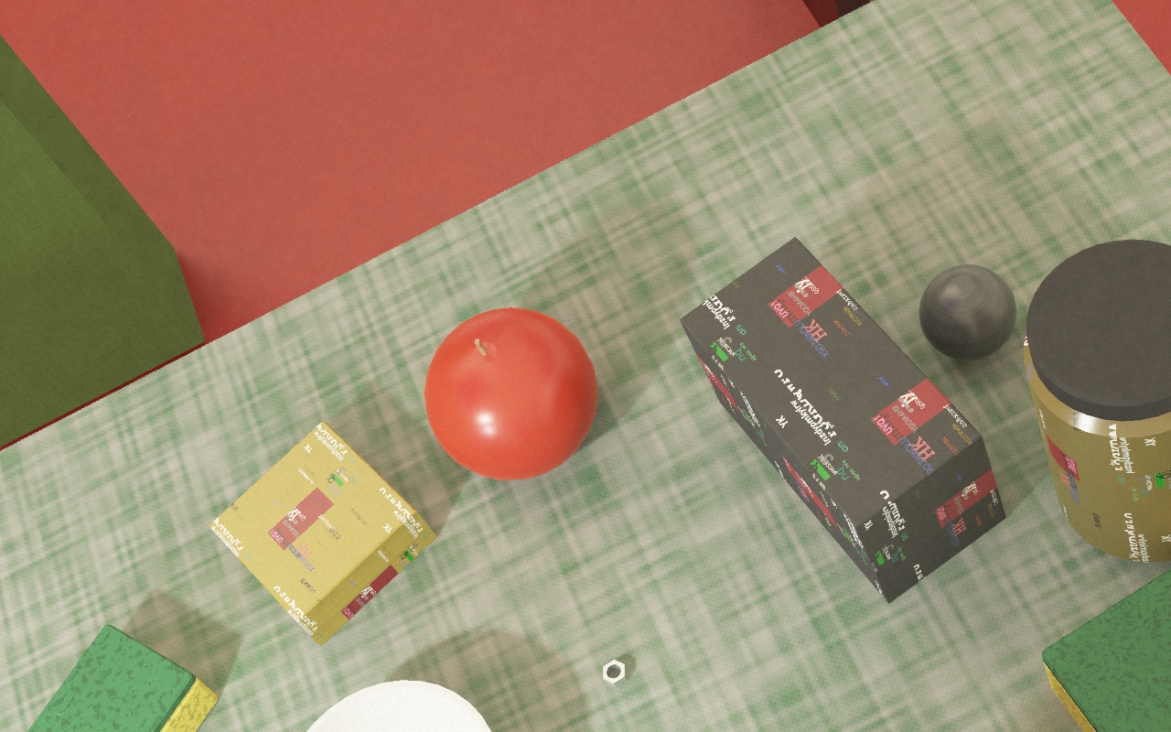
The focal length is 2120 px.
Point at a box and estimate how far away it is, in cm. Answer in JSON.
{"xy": [323, 532], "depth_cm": 97.5}
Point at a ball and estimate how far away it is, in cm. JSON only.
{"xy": [967, 312], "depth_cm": 92.0}
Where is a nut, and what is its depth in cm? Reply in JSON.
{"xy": [610, 669], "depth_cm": 92.4}
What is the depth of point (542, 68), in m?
2.149
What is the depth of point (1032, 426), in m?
0.926
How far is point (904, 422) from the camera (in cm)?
86.1
